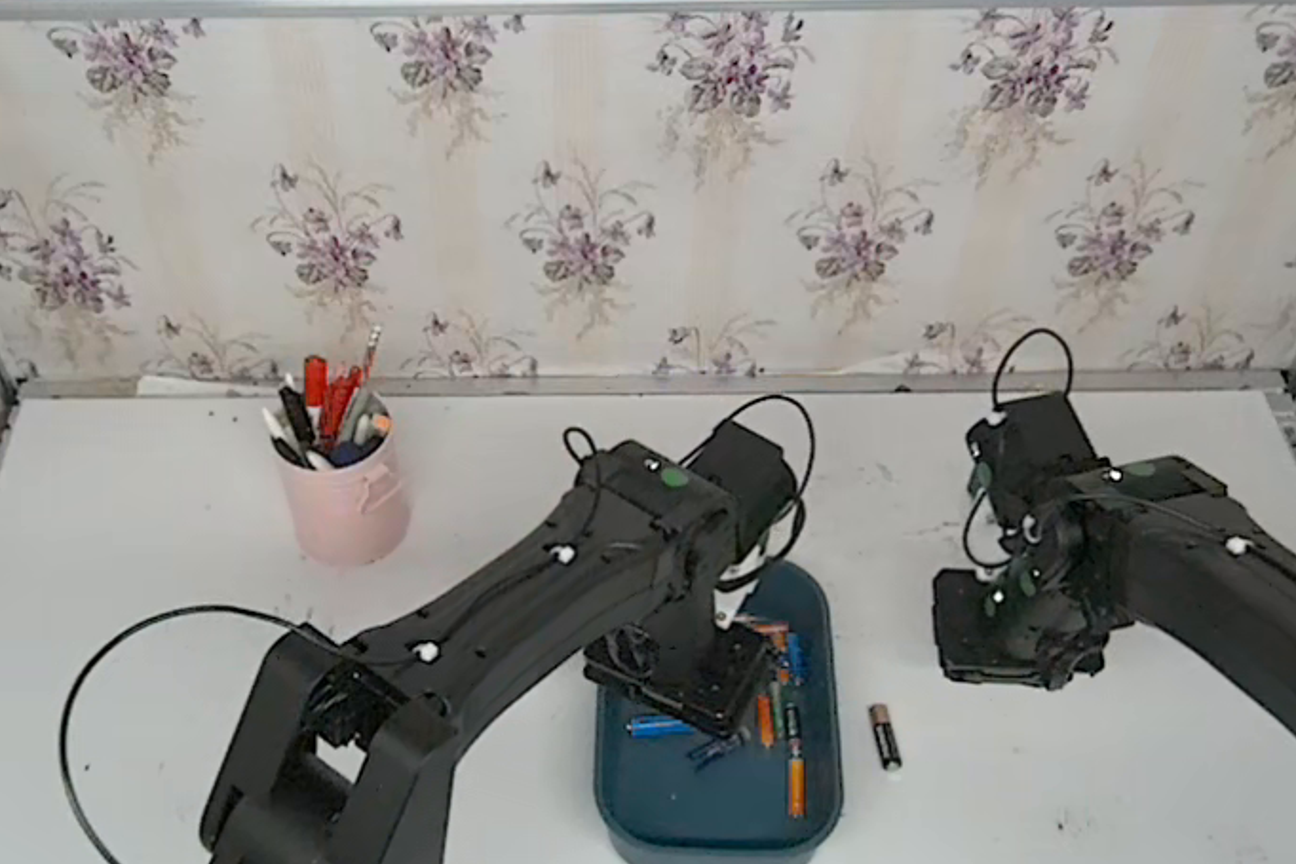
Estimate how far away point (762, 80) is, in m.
1.063
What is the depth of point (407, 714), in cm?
57.4
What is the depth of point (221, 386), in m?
1.256
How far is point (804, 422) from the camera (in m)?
0.879
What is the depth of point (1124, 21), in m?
1.029
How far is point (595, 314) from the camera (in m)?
1.230
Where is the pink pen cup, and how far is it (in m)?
(362, 507), 1.039 m
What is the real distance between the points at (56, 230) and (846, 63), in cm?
65.0
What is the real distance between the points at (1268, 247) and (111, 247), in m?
0.975
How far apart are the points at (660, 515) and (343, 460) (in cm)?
39.5
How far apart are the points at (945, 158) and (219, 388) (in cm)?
66.0
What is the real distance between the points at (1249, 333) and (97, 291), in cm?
101.8
